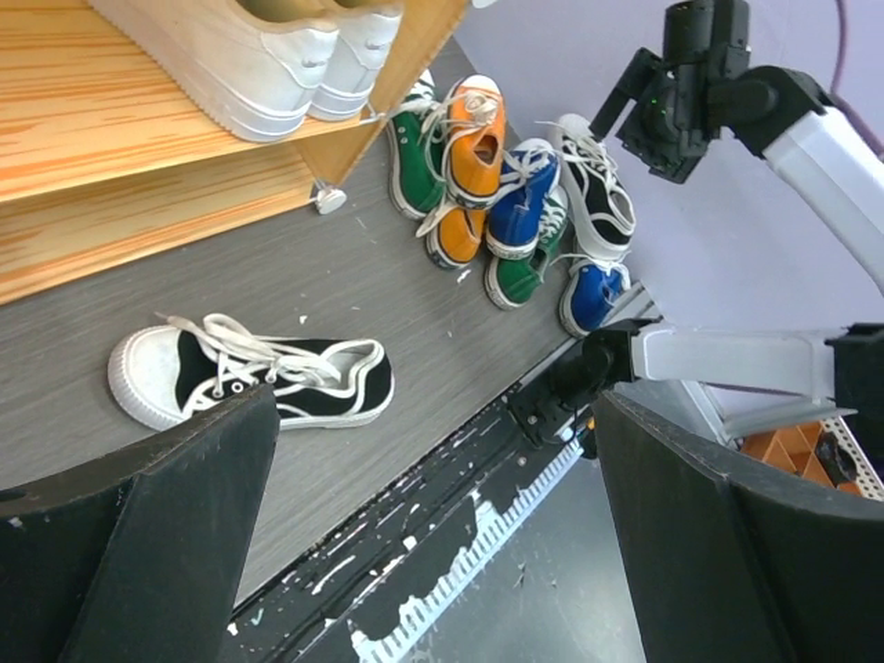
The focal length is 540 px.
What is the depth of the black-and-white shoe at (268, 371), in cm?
45.8
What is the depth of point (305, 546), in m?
0.488
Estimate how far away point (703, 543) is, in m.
0.089
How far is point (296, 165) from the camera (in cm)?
60.8
